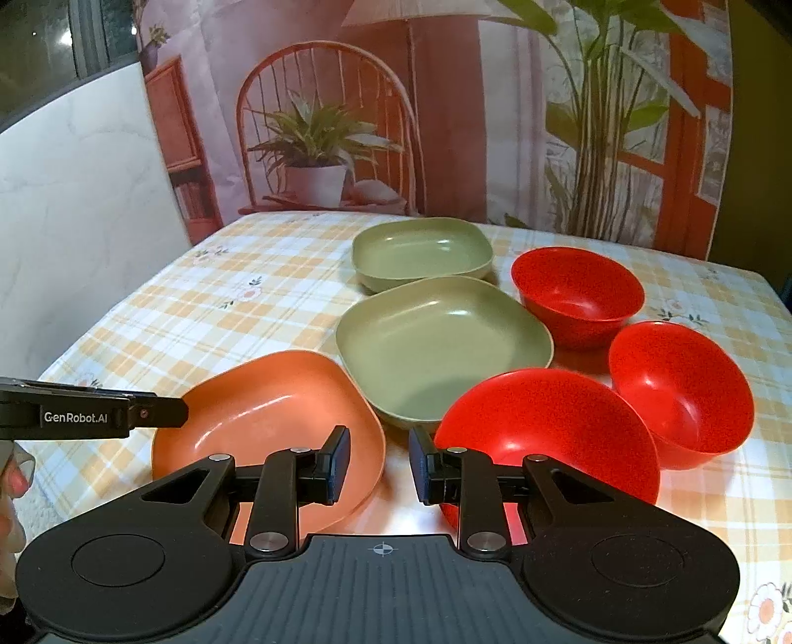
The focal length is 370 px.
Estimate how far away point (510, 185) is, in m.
0.539
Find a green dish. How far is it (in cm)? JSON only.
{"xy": [394, 253], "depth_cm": 43.9}
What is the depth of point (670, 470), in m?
0.181
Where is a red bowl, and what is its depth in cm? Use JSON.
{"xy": [688, 392], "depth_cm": 20.7}
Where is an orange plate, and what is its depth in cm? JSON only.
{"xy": [287, 399], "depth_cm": 27.7}
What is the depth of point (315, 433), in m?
0.252
